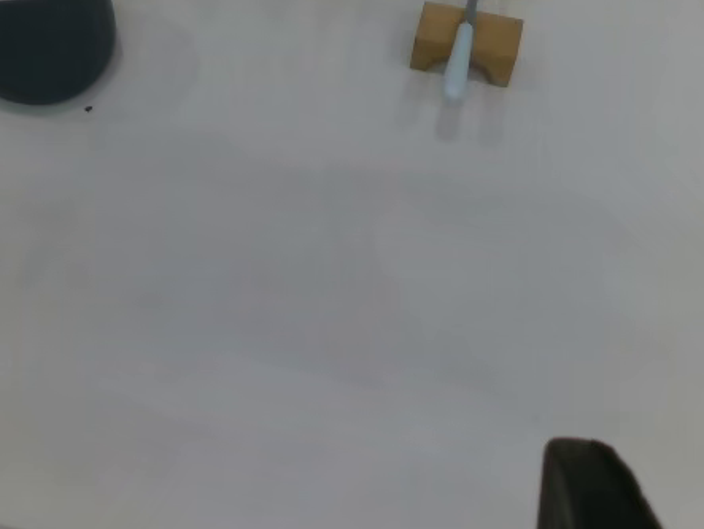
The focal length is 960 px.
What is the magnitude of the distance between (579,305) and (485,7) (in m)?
0.20

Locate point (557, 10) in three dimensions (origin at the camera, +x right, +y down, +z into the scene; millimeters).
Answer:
(127, -158, 610)

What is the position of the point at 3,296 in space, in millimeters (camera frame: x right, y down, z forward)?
(-180, 17, 494)

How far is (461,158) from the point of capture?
55.5 cm

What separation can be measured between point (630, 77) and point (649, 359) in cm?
18.1

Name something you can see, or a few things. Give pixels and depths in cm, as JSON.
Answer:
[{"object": "cup", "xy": [30, 29], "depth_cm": 49.8}, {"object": "spoon", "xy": [463, 40], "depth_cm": 55.1}]

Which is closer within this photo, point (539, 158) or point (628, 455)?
point (628, 455)

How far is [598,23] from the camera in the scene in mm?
608

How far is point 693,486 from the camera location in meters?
0.48

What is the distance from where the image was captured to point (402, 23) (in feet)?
1.95

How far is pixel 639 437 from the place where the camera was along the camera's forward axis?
1.612ft

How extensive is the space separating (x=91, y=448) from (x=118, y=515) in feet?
0.12

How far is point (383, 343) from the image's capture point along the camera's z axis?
1.643 ft

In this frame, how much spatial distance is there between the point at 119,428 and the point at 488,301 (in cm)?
20.1

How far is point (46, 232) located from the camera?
0.51m

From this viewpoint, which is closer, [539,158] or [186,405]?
[186,405]

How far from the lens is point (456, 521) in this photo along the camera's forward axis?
0.47 metres
